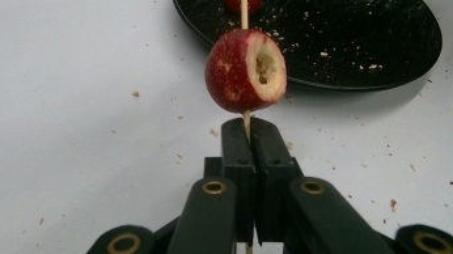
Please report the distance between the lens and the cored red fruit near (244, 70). 7.8 centimetres
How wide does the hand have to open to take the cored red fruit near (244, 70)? 2.4 centimetres
